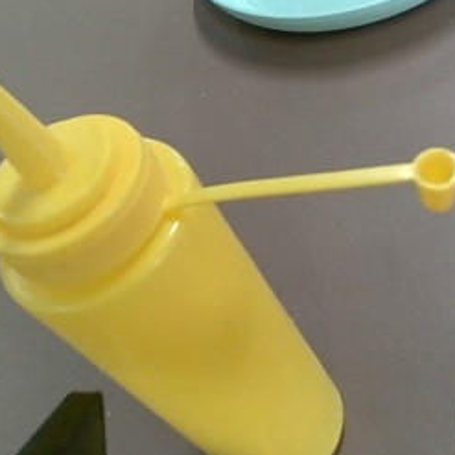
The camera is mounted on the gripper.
<question>If the robot shifts sideways to the camera's right, does it go toward or away from the yellow squeeze bottle at 153,288?</question>
<answer>Away from</answer>
<question>Which direction, right or left, would a camera pan that heads away from the yellow squeeze bottle at 153,288?</question>
<answer>Right</answer>
